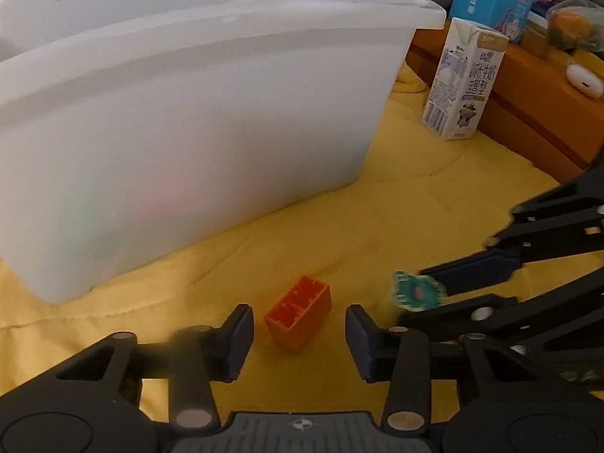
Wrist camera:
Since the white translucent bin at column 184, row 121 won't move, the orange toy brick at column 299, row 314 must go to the left in the image to meet it.
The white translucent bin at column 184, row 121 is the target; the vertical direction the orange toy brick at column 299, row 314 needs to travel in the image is up.
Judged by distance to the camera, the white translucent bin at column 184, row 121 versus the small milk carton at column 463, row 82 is closer.
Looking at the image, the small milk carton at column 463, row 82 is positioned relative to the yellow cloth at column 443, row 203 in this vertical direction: up.
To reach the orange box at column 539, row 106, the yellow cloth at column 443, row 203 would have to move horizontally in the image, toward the right.
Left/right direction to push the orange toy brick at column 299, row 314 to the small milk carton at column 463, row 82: right.
